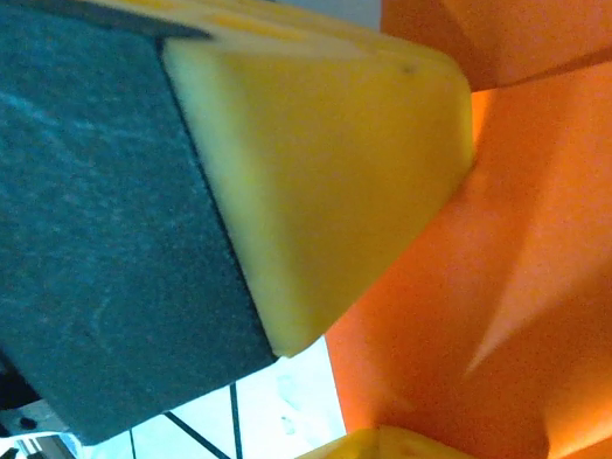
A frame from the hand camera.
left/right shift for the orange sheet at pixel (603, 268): 2.9 cm right
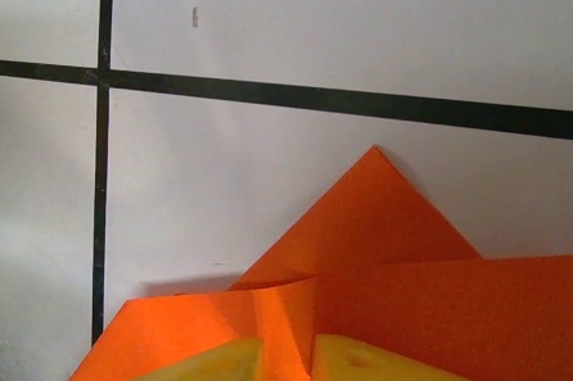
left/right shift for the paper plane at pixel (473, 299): 2.7 cm right
